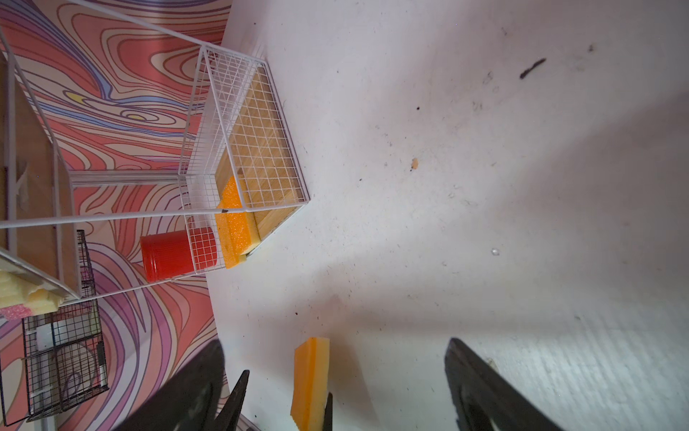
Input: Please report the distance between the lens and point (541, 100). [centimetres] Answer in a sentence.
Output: Relative to the camera, point (541, 100) sits at a depth of 12.5cm.
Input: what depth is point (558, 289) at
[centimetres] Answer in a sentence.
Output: Looking through the camera, point (558, 289) is about 12.7cm away.
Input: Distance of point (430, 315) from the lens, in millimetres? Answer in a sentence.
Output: The distance between the lens and point (430, 315) is 188mm.
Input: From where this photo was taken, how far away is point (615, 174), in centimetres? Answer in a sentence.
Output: The depth of point (615, 174) is 10.9cm.
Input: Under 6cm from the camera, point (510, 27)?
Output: No
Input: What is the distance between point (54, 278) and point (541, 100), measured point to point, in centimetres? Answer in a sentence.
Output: In the real scene, point (54, 278) and point (541, 100) are separated by 44.1cm, point to point.
